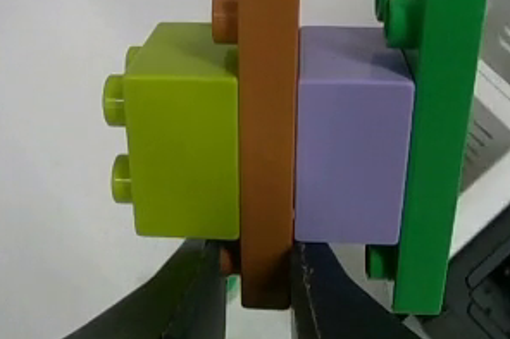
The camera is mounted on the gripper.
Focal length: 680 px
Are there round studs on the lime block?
Yes, round studs stick out from its left side.
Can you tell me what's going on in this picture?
A dark gripper is holding a row of colorful toy building bricks stuck together above a pale surface.
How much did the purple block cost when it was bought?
Can't tell from the photo.
Width of the lime brick seen at <181, 131> please. A rough figure will do.
19 mm
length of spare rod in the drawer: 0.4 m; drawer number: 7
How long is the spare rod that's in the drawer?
The spare rod is 0.4 m long.
how long is the lime brick seen at <181, 131> actually, not in the image
A rough figure will do.
42 mm
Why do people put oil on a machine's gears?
Oil reduces friction so the gears turn smoothly and wear down more slowly.
How far is the green plate seen at <431, 131> from me, looking through this camera? A rough figure will do.
115 mm
